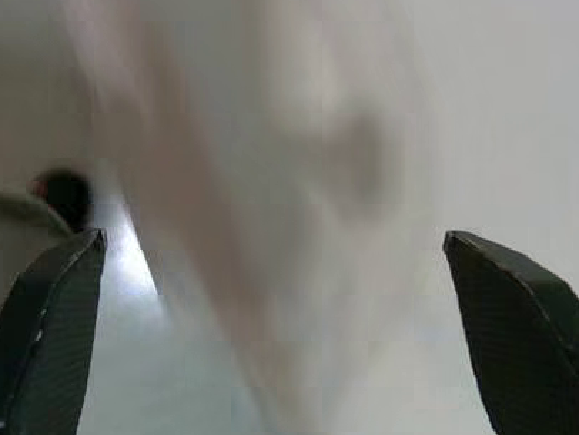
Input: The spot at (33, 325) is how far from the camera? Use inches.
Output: 2.9 inches
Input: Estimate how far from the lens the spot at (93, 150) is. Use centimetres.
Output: 57.5 centimetres
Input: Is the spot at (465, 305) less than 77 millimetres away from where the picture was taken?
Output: no
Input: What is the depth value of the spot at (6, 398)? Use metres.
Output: 0.067 metres
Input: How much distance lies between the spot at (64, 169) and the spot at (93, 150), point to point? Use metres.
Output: 0.040 metres
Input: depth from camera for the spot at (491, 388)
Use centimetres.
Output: 9.8 centimetres
